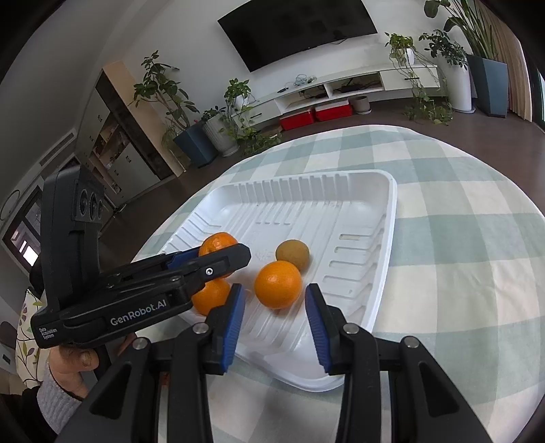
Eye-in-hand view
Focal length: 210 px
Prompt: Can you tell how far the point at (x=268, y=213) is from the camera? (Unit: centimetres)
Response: 27 cm

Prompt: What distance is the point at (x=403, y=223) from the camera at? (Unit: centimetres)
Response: 16 cm

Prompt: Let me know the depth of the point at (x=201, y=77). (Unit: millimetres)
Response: 1797 mm

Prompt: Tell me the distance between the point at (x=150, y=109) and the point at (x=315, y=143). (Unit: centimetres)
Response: 308 cm

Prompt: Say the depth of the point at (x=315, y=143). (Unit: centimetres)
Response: 36 cm

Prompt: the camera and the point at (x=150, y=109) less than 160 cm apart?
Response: no

